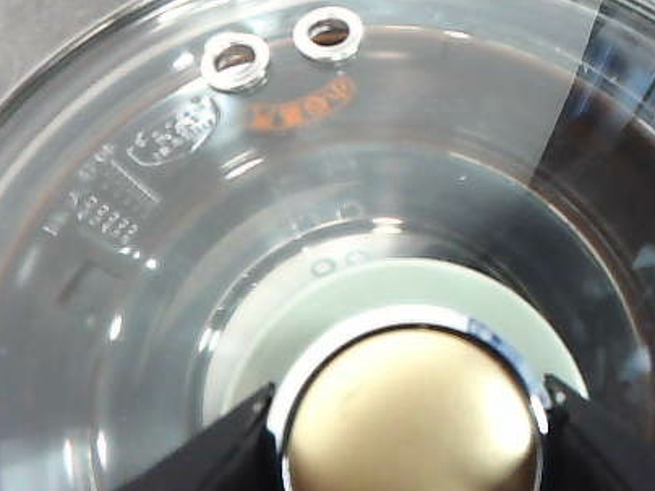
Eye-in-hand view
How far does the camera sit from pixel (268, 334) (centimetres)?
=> 13.4
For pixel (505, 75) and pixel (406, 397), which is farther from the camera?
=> pixel (505, 75)
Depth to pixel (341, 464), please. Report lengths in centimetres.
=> 10.7
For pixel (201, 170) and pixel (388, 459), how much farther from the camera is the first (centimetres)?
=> 8.5
